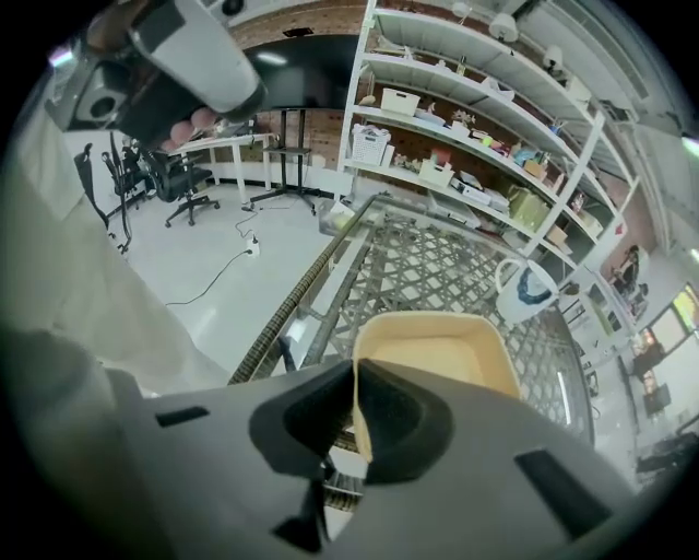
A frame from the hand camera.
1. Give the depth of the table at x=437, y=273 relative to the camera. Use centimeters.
The table at x=437, y=273 sits about 29.4 centimeters away.
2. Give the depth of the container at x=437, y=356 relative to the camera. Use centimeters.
The container at x=437, y=356 sits about 14.9 centimeters away.
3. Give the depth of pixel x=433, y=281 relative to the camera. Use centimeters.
Pixel x=433, y=281 sits about 27.8 centimeters away.
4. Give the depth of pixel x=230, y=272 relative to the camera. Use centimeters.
Pixel x=230, y=272 sits about 99.9 centimeters away.
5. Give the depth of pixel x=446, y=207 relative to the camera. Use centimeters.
Pixel x=446, y=207 sits about 118.2 centimeters away.
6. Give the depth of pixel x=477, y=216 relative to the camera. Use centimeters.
Pixel x=477, y=216 sits about 164.1 centimeters away.
